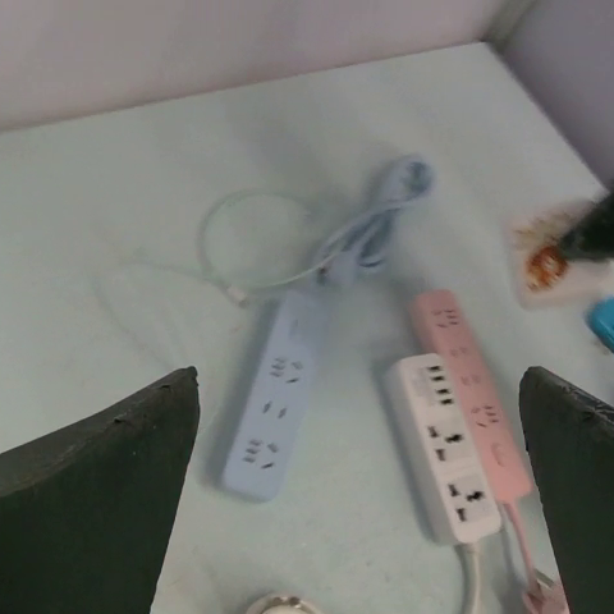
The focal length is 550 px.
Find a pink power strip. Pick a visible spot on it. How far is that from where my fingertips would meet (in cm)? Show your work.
Where the fingertips would meet: pixel (357, 378), depth ≈ 14.9 cm
Pink power strip: pixel (448, 339), depth ≈ 51.9 cm
Ahead = object depth - fingertip depth = 51.9 - 14.9 = 37.0 cm
Right of the fingertips ≈ 8.1 cm
Down from the fingertips ≈ 1.1 cm
Distance = √(ahead² + right² + down²) = √(37.0² + 8.1² + 1.1²) = 37.9 cm
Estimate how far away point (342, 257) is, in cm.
51.3
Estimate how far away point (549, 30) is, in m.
0.79
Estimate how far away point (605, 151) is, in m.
0.81
